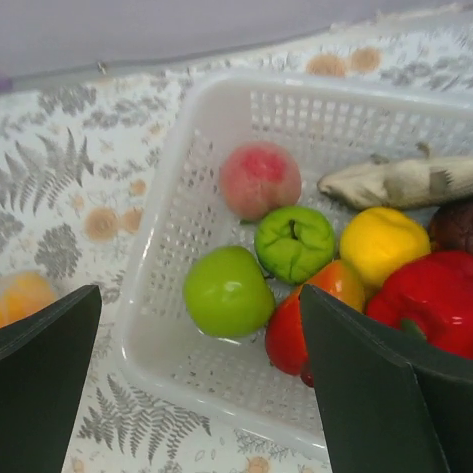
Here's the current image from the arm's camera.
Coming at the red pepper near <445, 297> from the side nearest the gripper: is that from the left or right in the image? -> Left
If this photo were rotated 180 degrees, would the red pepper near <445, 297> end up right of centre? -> No
